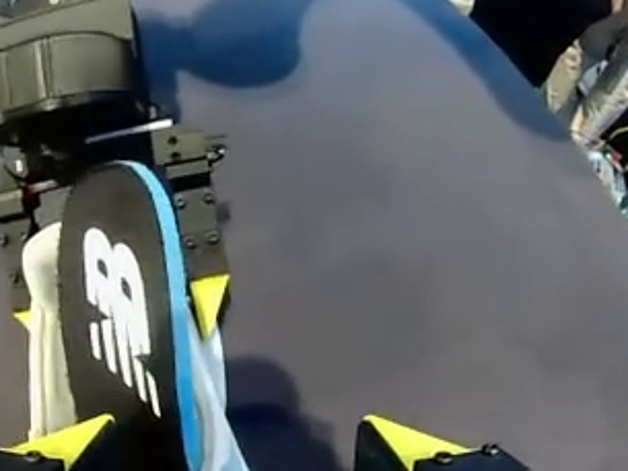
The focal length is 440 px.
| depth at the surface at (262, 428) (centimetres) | 22 |
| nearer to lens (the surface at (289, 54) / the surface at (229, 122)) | surface at (229, 122) |
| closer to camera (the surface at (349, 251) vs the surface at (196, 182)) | surface at (196, 182) |
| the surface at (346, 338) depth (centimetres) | 26 |
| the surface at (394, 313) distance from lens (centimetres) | 27 |
